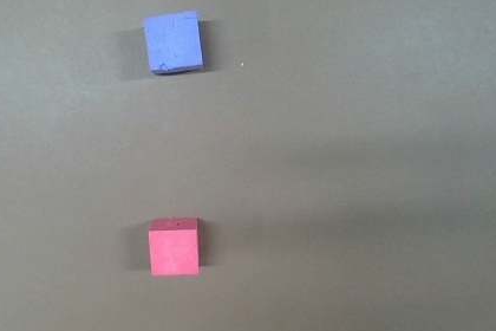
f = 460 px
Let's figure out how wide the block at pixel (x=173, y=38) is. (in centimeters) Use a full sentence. The real-world width of the block at pixel (x=173, y=38) is close to 6.2 cm.
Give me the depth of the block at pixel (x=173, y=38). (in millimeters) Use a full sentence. In this image, the depth of the block at pixel (x=173, y=38) is roughly 518 mm.
